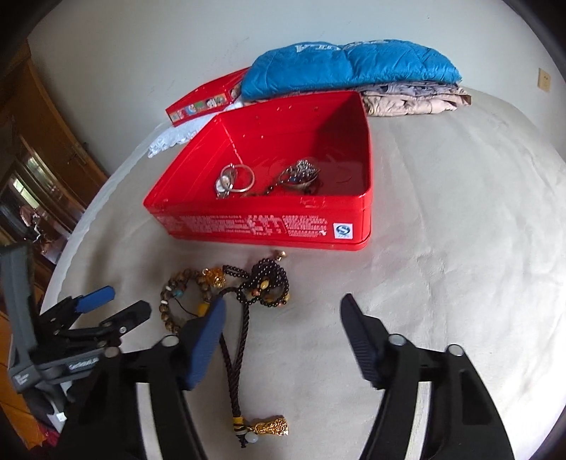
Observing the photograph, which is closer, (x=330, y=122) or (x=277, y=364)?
(x=277, y=364)

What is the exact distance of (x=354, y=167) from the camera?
9.86 inches

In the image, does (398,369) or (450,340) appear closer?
(398,369)

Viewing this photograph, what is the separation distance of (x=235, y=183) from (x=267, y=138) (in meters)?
0.123

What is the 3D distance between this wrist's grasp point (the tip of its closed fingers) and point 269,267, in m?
0.059

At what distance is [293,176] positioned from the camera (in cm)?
26.0

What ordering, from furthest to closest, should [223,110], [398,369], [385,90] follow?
[223,110]
[385,90]
[398,369]

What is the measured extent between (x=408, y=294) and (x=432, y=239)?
62 mm

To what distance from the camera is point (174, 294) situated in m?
0.211

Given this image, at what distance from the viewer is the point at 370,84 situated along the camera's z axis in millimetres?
310

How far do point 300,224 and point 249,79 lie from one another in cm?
40.2

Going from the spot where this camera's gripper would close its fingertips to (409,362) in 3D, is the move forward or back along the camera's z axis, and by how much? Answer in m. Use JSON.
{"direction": "back", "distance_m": 0.073}

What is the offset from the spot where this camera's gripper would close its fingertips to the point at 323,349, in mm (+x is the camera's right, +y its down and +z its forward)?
(30, 46, 21)

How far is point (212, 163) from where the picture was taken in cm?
33.9

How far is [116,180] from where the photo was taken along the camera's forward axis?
535 mm

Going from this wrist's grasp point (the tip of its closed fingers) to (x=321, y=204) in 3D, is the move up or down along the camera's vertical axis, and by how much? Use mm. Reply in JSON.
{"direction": "up", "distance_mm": 62}

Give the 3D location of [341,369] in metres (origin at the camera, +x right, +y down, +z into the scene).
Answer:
(0.043, 0.096, 0.138)

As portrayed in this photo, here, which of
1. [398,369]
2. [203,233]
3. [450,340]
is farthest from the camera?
[203,233]

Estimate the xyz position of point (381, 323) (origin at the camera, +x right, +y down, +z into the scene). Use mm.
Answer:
(42, 35, 82)

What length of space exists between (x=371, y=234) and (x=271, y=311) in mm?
115

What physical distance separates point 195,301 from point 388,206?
0.729 feet

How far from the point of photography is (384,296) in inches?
6.26

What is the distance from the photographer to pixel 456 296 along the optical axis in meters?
0.136

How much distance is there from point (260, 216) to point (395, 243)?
124 millimetres

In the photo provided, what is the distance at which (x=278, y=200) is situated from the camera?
6.23 inches

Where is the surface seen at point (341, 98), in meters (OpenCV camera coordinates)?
(0.087, -0.213, 0.267)

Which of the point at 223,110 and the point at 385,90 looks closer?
the point at 385,90
